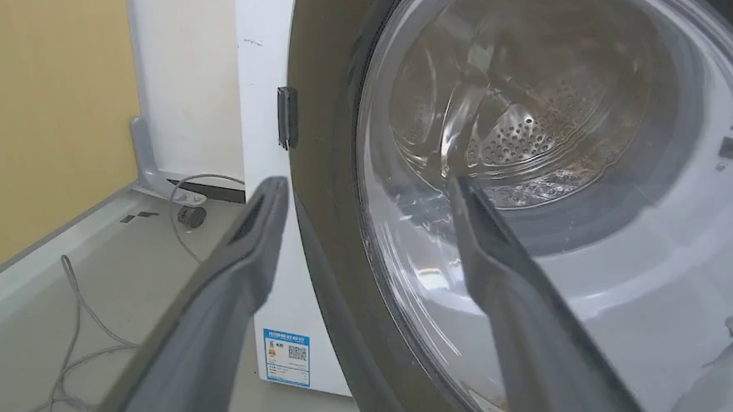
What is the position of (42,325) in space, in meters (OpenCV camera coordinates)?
(-0.604, 0.222, 0.773)

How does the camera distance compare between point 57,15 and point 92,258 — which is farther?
point 92,258

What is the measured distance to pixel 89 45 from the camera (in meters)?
0.84

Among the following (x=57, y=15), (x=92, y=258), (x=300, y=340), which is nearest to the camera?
(x=300, y=340)

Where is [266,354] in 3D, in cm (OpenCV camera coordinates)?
(-14.8, 21.8, 62.6)

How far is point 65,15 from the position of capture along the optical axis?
77.4cm

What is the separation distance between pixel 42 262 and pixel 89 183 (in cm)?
19.0

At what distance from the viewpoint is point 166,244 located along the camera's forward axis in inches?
39.36

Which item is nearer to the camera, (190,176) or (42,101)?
(42,101)

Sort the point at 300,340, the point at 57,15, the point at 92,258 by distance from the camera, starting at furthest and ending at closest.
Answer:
the point at 92,258, the point at 57,15, the point at 300,340

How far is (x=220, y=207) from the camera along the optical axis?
44.48 inches

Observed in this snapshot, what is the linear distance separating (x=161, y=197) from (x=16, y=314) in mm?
406

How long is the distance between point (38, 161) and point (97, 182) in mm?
157

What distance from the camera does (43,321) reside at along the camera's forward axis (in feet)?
2.56

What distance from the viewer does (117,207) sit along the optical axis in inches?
42.30

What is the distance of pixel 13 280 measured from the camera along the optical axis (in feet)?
2.71

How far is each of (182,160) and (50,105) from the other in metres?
0.36

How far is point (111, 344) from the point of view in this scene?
0.74 m

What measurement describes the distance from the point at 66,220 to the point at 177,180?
30.0 cm

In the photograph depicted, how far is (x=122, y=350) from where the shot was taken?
0.72 m

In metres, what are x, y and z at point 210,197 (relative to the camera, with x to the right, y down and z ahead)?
(-0.441, -0.023, 1.156)

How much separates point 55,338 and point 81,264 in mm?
224

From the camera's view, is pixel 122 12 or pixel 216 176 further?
pixel 216 176
